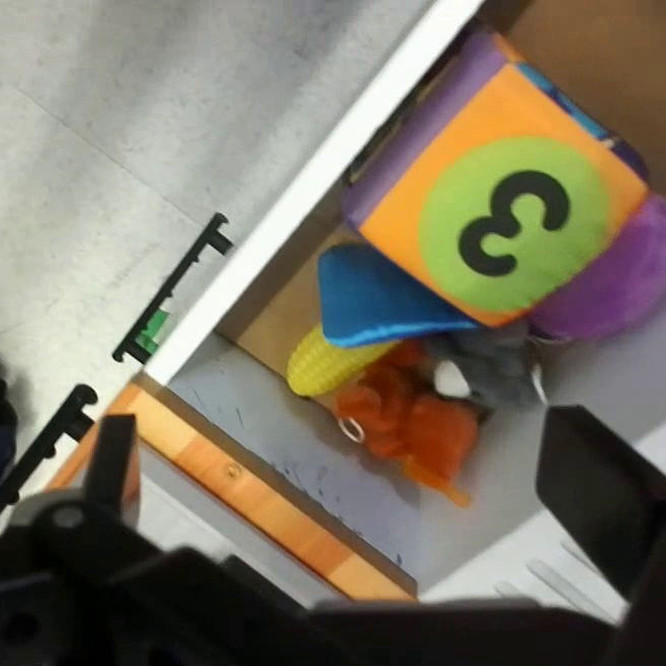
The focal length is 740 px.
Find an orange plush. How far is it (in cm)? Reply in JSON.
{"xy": [420, 426], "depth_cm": 35.4}
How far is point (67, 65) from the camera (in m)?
0.840
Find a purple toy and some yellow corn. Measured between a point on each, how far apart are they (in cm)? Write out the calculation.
Purple toy: at (628, 269), depth: about 29.8 cm
Yellow corn: at (329, 363), depth: about 36.8 cm
Difference across the image: about 11.6 cm
Depth difference = 36.8 - 29.8 = 7.0 cm
Distance = sqrt(difference across the image^2 + depth difference^2) = sqrt(11.6^2 + 7.0^2) = 13.5 cm
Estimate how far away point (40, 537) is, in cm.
10.8
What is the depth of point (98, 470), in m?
0.127
